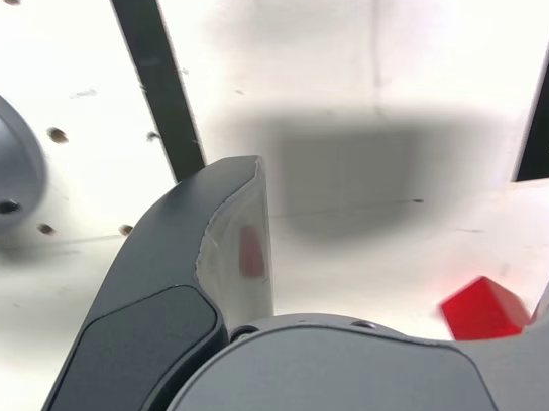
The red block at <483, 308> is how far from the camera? 26.6 centimeters
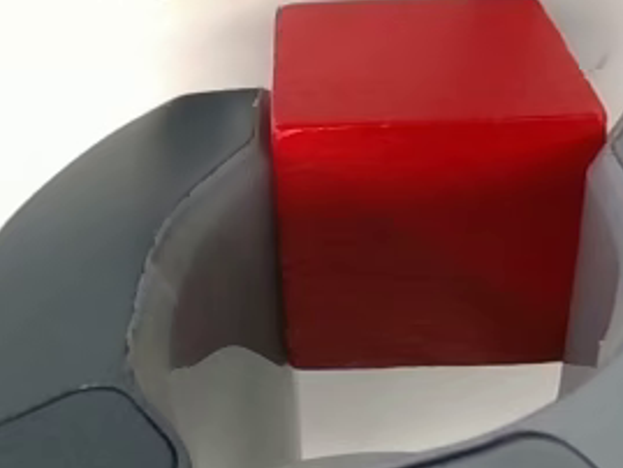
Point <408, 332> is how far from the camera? 12.1 centimeters
